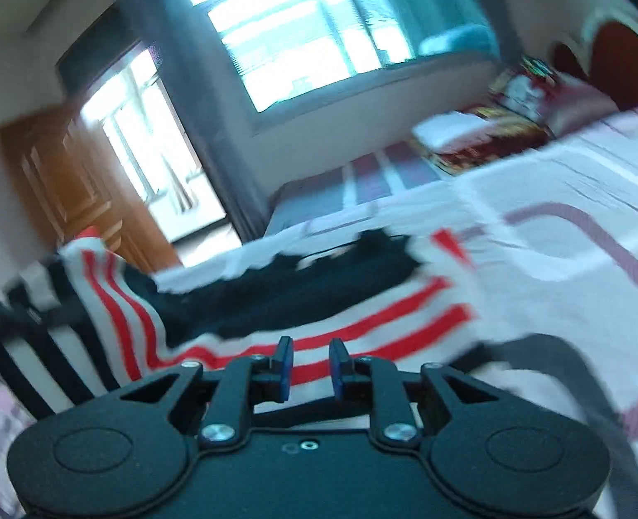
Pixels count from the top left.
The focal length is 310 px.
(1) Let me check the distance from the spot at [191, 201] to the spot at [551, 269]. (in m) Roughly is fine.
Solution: 3.7 m.
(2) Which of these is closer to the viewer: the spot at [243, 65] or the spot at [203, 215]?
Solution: The spot at [243, 65].
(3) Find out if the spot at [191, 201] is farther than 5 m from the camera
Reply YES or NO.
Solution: NO.
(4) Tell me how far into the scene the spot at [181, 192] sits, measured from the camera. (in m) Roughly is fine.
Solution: 3.3 m.
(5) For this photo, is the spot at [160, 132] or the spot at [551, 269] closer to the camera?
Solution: The spot at [551, 269].
